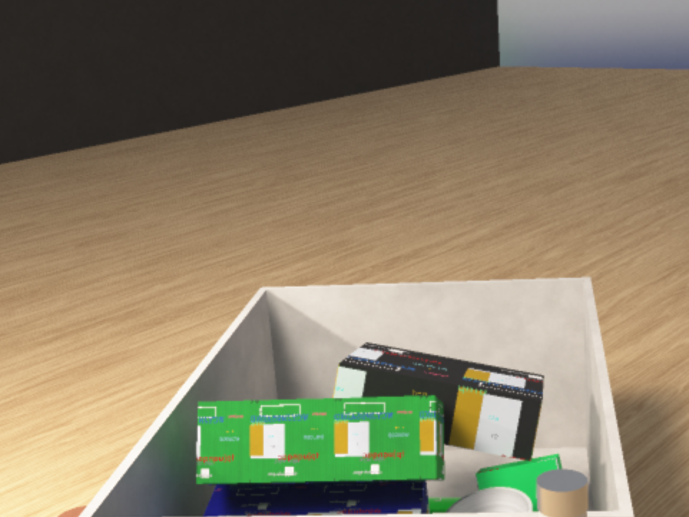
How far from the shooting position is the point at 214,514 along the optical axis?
3.363ft

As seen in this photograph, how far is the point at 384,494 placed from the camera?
3.338ft

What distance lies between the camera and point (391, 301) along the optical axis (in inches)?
54.28

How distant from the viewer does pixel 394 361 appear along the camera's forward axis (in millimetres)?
1115

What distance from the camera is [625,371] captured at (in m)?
1.63

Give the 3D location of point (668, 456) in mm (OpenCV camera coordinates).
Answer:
(392, 240, 1351)

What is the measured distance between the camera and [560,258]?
7.417 ft

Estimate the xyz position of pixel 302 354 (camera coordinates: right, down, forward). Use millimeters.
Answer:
(-51, 118, 1414)

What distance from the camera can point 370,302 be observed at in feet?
4.54

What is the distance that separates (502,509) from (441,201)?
6.212 feet

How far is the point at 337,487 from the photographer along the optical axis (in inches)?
40.87
